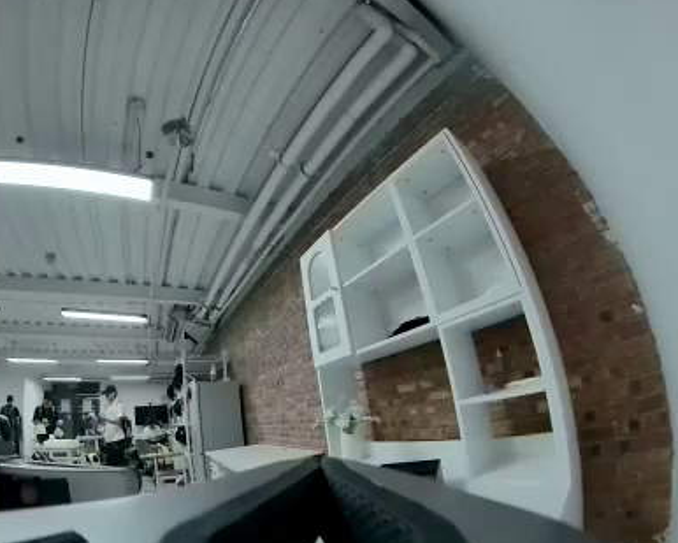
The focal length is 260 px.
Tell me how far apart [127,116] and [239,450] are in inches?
106.77

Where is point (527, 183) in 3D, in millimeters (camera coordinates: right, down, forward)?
(719, -364, 924)

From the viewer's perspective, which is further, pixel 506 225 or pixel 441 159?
pixel 441 159

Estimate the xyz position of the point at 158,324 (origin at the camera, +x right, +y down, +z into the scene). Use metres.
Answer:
(-3.180, 0.816, 4.038)

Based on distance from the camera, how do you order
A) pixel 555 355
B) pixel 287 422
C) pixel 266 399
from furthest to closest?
pixel 266 399, pixel 287 422, pixel 555 355

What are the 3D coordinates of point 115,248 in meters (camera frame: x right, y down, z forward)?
(-2.343, -0.351, 2.324)

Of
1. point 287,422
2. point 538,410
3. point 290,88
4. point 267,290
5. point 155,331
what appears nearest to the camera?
point 538,410

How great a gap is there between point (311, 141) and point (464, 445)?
1795 millimetres

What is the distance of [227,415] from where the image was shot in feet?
8.107

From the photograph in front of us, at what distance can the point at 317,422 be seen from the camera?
1.633 m

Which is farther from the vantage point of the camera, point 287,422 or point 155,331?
point 155,331

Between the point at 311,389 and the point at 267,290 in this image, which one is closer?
the point at 311,389

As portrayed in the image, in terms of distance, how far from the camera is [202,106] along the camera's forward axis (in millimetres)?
1521

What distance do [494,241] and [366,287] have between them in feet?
1.912

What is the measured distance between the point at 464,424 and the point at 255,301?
2.502m

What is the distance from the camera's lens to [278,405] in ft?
6.817

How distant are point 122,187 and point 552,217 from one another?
7.349 ft

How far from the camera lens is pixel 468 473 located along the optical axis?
0.589m

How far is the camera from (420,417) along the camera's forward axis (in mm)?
1062

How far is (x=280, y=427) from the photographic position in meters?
1.995

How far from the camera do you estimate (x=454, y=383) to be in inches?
28.15

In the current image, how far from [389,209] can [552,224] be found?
67.6cm

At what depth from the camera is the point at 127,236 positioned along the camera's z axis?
7.375 ft
